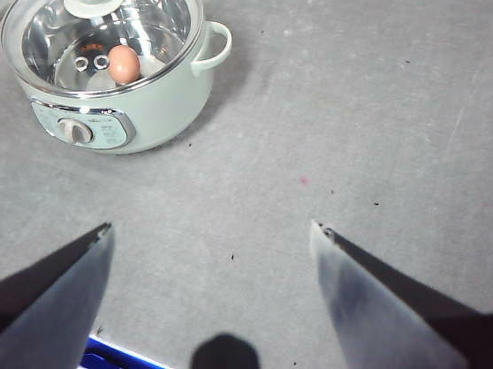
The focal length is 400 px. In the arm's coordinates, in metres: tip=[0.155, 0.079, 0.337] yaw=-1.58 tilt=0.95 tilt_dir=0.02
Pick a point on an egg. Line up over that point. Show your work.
Egg: at (125, 63)
Where the gripper would land: (228, 356)
Offset right in the image: about -0.128 m
Offset up in the image: about 0.324 m
Image right, in the arm's axes = (cos(yaw), sin(yaw)) = (cos(-1.58), sin(-1.58)) = (-0.009, -1.000)
Image up, in the arm's axes = (-sin(yaw), cos(yaw)) = (1.000, -0.009)
Move = offset right * image right + offset up * image up = -0.128 * (-0.009, -1.000) + 0.324 * (1.000, -0.009) = (0.325, 0.125) m
New position = tip + move = (0.155, 0.079) + (0.325, 0.125) = (0.480, 0.204) m
Length of the move = sqrt(0.325^2 + 0.125^2) = 0.348 m
Already lined up (within 0.02 m)? 0.348 >= 0.02, so no
